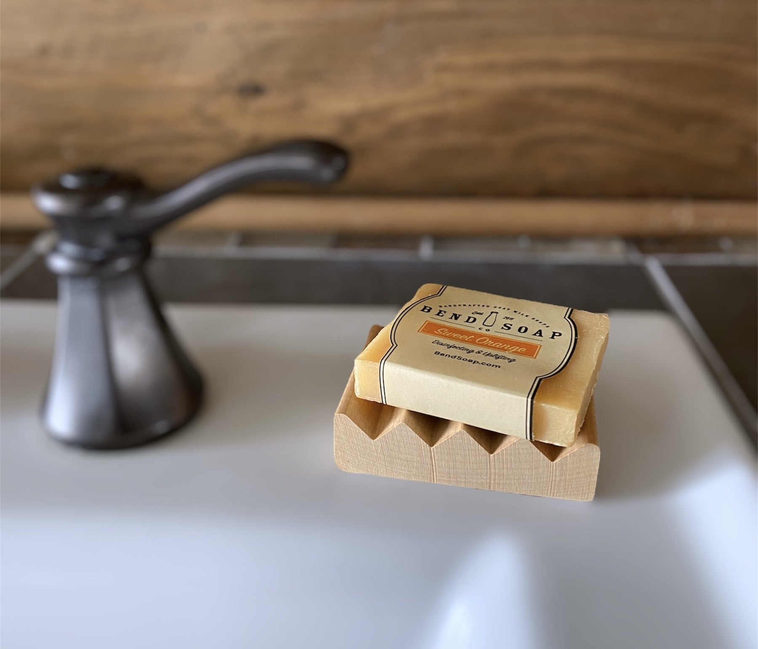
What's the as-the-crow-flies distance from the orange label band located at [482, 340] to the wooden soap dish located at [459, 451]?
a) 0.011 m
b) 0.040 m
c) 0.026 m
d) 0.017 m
b
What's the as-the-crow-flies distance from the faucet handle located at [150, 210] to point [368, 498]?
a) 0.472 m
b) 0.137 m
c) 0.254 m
b
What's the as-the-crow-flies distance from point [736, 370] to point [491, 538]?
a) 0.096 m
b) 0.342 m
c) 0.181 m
c
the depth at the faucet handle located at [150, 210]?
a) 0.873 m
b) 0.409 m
b
